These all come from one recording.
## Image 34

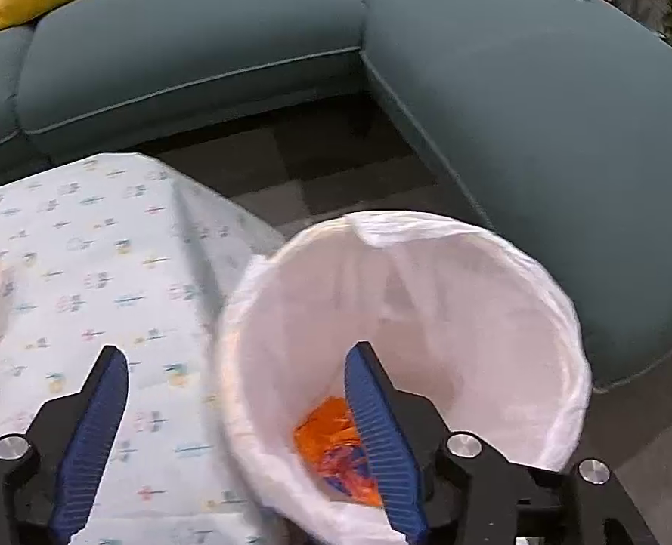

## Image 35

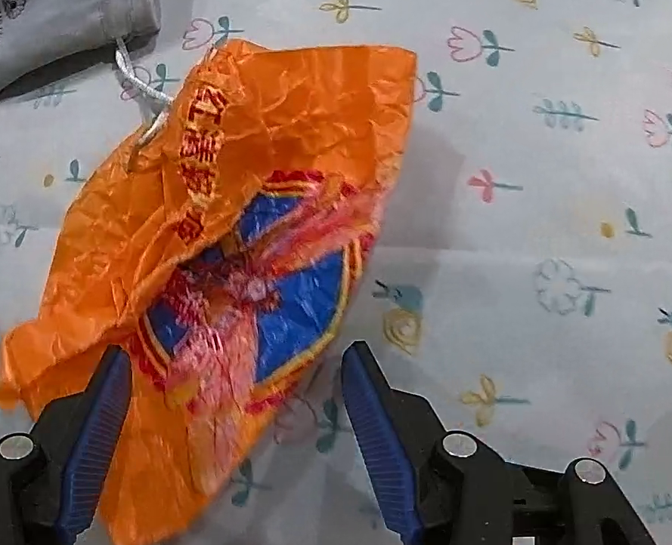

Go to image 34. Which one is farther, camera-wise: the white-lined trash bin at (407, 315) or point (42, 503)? The white-lined trash bin at (407, 315).
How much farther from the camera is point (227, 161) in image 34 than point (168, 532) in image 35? 38.6 inches.
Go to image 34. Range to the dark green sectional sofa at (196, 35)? ~29.4 inches.
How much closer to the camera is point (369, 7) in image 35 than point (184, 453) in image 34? 5.1 inches.
